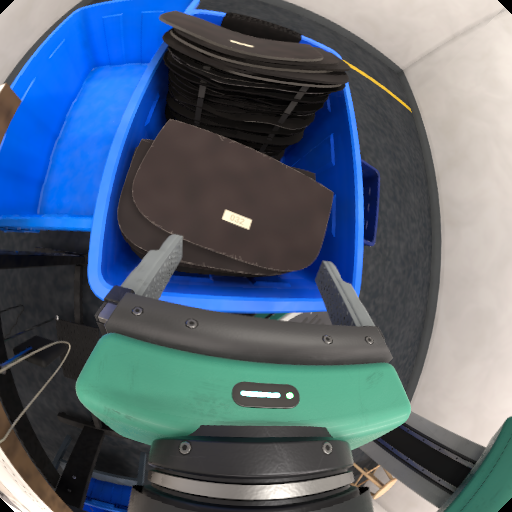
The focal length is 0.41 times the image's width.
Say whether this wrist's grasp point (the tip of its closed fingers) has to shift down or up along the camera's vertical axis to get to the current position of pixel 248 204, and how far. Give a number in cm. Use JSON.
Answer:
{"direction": "up", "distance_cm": 7.1}

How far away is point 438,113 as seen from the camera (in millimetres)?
1168

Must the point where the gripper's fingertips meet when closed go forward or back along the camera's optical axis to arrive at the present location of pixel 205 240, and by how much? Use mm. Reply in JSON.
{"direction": "forward", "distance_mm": 96}

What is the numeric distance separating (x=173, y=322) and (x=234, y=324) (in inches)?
0.85

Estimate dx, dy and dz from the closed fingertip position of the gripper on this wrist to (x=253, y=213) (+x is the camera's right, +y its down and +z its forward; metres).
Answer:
(0.000, -0.059, 0.116)

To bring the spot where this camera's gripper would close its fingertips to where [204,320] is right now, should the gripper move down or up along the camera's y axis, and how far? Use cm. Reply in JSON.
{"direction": "down", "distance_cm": 2.0}

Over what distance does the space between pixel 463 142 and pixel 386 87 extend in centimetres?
92.5

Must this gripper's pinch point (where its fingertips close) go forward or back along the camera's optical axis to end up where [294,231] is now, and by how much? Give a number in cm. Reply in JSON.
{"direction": "forward", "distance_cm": 13.4}

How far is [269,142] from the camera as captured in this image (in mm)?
379

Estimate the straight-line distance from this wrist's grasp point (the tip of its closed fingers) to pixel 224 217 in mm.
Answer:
122

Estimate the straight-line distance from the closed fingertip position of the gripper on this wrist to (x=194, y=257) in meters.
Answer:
0.122

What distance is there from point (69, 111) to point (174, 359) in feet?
3.045

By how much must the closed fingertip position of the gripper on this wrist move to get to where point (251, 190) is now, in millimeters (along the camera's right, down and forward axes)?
(-3, -92, 115)

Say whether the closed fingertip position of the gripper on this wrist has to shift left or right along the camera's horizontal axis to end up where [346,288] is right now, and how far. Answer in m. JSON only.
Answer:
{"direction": "right", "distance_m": 0.064}

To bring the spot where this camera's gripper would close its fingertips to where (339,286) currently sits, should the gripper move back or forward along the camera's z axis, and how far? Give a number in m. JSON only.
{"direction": "back", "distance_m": 0.030}

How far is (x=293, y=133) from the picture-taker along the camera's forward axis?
1.155 feet

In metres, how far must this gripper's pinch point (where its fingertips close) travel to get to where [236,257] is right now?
0.110

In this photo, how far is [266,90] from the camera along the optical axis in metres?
0.255

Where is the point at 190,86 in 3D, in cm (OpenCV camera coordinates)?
(-10.4, -26.8, 24.9)

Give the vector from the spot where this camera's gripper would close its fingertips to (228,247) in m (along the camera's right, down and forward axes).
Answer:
(-0.032, -0.013, 0.105)
